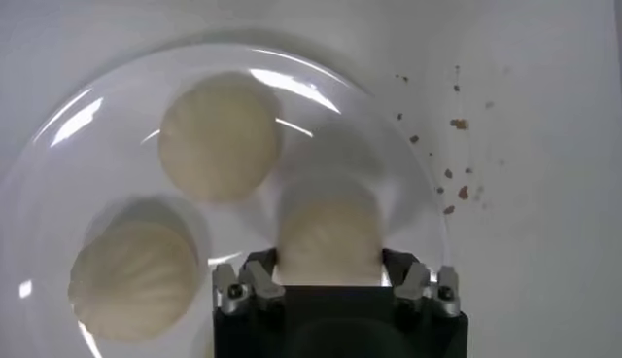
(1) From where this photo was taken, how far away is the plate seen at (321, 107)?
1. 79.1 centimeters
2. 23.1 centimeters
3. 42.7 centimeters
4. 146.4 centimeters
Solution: 2
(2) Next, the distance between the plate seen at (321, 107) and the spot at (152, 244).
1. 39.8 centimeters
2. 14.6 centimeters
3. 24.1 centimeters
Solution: 2
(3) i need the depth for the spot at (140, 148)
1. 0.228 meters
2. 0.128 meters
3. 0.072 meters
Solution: 1
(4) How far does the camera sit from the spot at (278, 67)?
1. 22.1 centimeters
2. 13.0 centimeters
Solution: 1
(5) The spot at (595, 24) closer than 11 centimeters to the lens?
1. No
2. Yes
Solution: 1
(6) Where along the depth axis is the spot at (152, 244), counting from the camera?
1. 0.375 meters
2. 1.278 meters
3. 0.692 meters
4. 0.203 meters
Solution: 4
